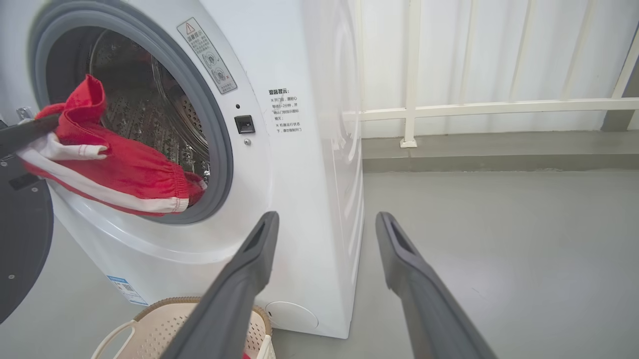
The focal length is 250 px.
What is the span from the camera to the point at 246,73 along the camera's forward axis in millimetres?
254

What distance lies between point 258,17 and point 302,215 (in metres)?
0.226

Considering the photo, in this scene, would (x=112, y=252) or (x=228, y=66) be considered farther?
(x=112, y=252)

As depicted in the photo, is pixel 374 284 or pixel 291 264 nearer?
pixel 291 264

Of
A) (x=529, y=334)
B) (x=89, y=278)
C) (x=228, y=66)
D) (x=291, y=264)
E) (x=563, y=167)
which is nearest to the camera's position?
(x=228, y=66)

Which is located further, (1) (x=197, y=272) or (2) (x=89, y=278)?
(2) (x=89, y=278)

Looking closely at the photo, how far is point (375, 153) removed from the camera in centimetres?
115.1

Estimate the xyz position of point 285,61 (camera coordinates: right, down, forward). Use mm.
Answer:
(-32, -135, 239)

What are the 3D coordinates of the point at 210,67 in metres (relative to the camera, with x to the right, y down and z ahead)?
(-0.122, -0.150, 0.276)

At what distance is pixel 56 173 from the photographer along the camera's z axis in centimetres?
24.1

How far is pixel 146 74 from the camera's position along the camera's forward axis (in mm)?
626

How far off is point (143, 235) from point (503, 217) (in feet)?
3.256

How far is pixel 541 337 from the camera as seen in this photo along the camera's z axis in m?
0.463

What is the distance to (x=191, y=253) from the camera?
47.4 cm

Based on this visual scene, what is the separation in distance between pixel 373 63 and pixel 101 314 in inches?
52.21

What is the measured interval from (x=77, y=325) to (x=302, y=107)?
34.50 inches

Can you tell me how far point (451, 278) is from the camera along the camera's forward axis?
24.19 inches

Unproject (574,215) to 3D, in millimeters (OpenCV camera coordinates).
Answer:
(803, 51, 732)

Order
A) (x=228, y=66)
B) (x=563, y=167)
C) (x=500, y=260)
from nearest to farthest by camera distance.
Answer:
(x=228, y=66) < (x=500, y=260) < (x=563, y=167)

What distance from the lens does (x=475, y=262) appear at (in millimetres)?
648

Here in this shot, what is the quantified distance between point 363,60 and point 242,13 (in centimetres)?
95.4

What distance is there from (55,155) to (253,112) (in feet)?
0.665

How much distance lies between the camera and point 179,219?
17.03 inches
